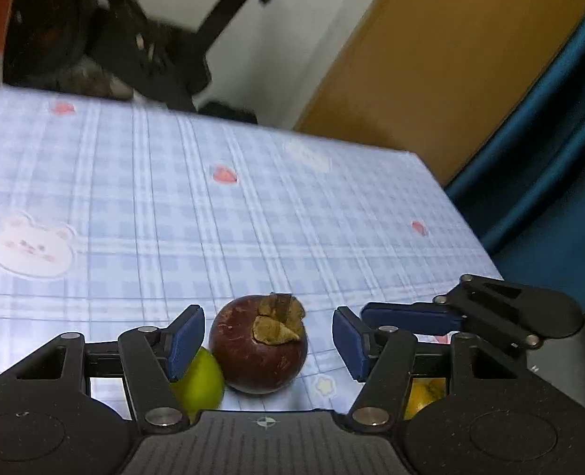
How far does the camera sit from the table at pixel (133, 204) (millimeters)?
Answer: 237
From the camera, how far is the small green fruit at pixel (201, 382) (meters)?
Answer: 0.151
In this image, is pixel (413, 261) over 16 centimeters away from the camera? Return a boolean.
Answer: True
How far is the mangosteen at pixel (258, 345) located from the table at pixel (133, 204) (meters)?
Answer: 0.144
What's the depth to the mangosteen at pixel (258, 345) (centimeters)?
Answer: 16.9
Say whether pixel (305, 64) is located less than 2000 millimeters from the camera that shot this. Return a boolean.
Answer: True
